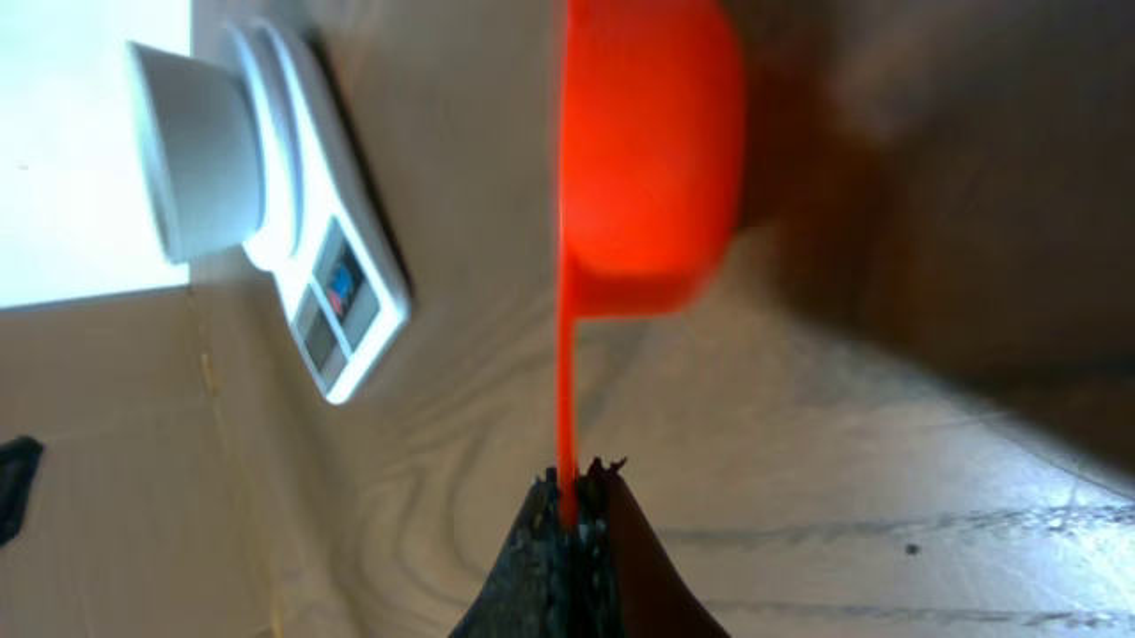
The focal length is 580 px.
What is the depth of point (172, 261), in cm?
31.8
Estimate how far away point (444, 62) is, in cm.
22.2
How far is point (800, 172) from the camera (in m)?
0.122
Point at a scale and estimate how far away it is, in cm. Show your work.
Position in the image: (316, 245)
Edges: (204, 62), (340, 402)
Size in the image = √((340 − 204)² + (402 − 62)²) = 366 px
Actual size ≈ 20.6 cm
Distance = focal length × actual size ÷ size in the image = 580 × 20.6 ÷ 366 = 32.6 cm
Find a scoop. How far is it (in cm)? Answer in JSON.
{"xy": [651, 96], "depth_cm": 8.8}
